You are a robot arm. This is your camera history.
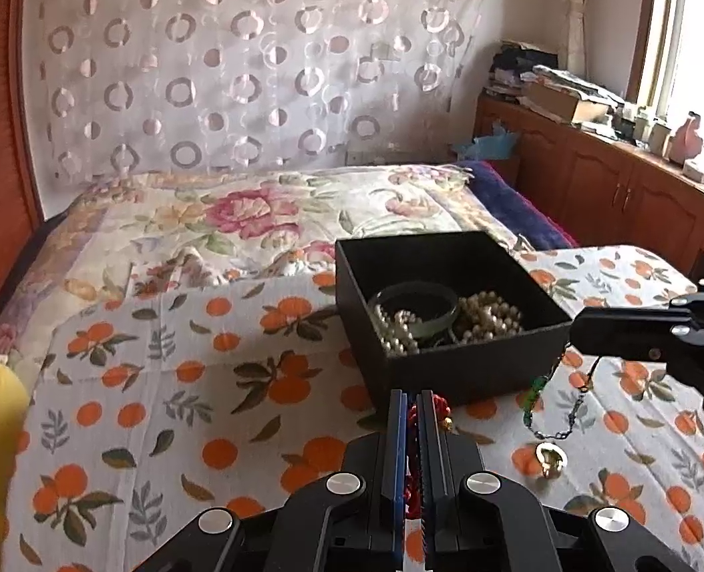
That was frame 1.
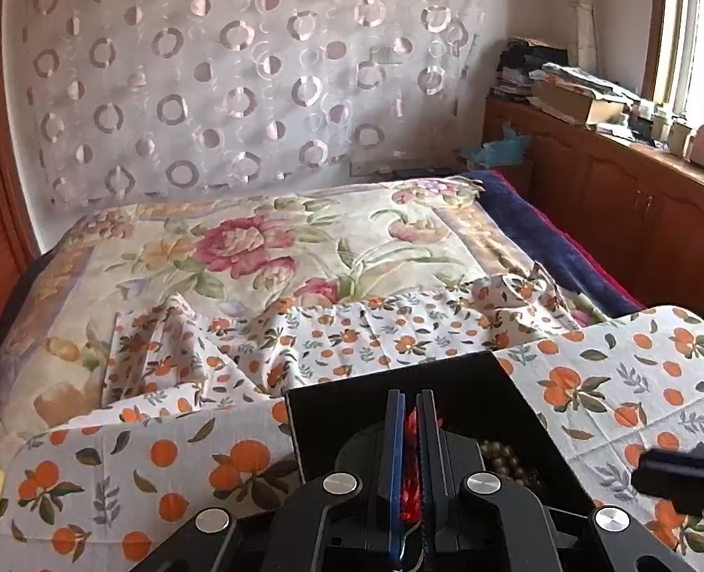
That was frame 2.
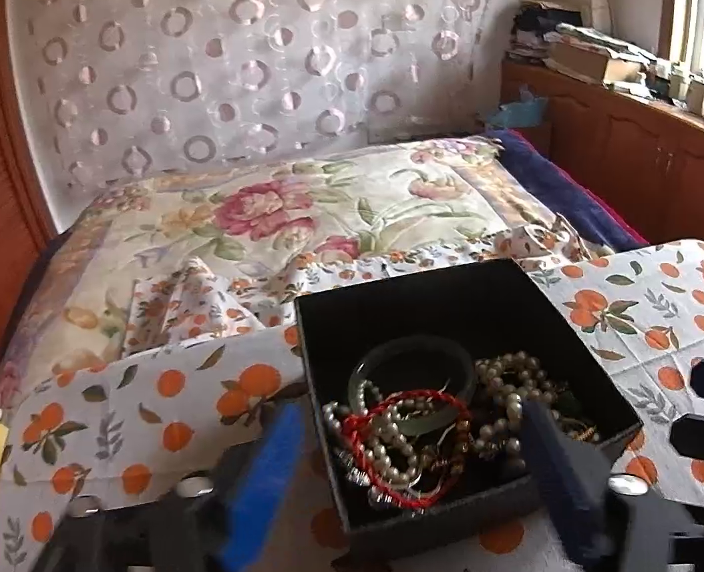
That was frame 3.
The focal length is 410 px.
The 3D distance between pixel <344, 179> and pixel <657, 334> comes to 1.0 m.
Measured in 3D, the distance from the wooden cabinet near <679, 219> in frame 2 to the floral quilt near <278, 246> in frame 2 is 1.3 m.
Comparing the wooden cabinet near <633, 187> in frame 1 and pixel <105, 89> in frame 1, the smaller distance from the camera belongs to the wooden cabinet near <633, 187> in frame 1.
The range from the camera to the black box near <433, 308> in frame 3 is 0.2 m.
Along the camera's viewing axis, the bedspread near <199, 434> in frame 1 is 0.2 m out.
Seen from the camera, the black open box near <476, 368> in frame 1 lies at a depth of 0.2 m.
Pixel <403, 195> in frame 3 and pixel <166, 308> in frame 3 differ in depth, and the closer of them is pixel <166, 308> in frame 3.
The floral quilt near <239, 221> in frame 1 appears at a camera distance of 1.1 m.
